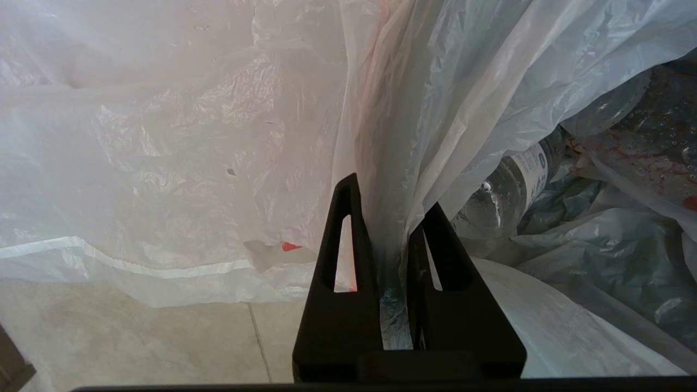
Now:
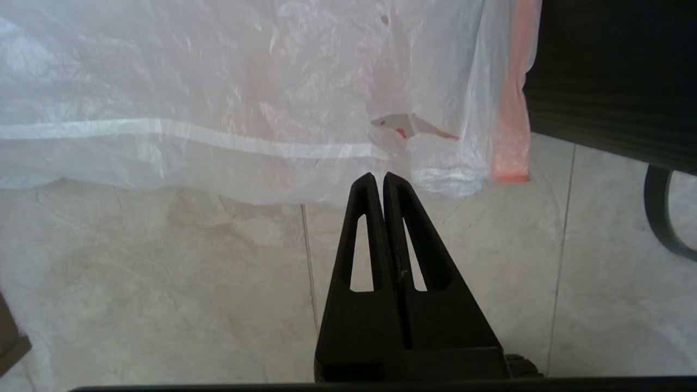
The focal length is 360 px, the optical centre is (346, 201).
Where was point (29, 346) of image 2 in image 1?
[34, 371]
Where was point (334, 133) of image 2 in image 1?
[210, 252]
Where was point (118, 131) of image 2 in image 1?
[43, 252]
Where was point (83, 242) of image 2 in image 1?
[62, 296]
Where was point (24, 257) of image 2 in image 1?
[19, 308]
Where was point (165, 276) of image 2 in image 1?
[132, 321]
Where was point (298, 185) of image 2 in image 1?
[185, 292]
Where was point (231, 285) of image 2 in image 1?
[187, 327]
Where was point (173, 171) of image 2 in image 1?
[91, 278]
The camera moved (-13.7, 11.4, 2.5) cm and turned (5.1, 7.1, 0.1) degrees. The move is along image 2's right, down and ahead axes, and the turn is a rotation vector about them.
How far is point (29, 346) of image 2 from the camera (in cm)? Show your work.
In image 1: (34, 371)
Lens distortion: small
Without the rotation = (34, 371) rotated by (-5.1, -7.1, -0.1) degrees = (-74, 439)
Parallax in x = -74 - 29 = -103 px
Pixels from centre = -74 - 346 = -420 px
Depth = (focal length * move right - pixels from centre * move ahead) / parallax = (360 * (-13.7) - (-420) * 2.5) / (-103) = (-4932 - (-1050)) / (-103) = -3882 / (-103) = 37.7 cm
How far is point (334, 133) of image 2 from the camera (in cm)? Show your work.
In image 1: (210, 252)
Lens distortion: small
Without the rotation = (210, 252) rotated by (-5.1, -7.1, -0.1) degrees = (153, 290)
Parallax in x = 153 - 334 = -181 px
Pixels from centre = 153 - 346 = -193 px
Depth = (focal length * move right - pixels from centre * move ahead) / parallax = (360 * (-13.7) - (-193) * 2.5) / (-181) = (-4932 - (-482.5)) / (-181) = -4449.5 / (-181) = 24.6 cm
